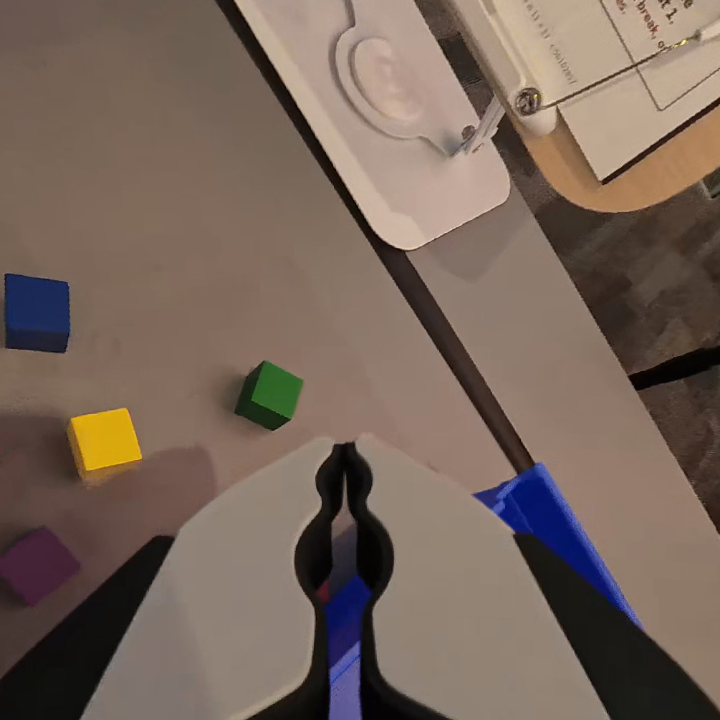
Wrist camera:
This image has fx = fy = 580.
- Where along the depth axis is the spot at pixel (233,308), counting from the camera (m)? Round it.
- Approx. 0.34 m
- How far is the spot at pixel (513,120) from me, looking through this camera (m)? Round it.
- Approx. 0.33 m
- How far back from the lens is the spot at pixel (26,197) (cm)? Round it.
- Approx. 31 cm
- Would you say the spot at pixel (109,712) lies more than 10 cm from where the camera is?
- Nope
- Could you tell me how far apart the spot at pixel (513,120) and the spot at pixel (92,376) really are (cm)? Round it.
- Approx. 25 cm
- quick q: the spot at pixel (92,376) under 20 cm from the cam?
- Nope
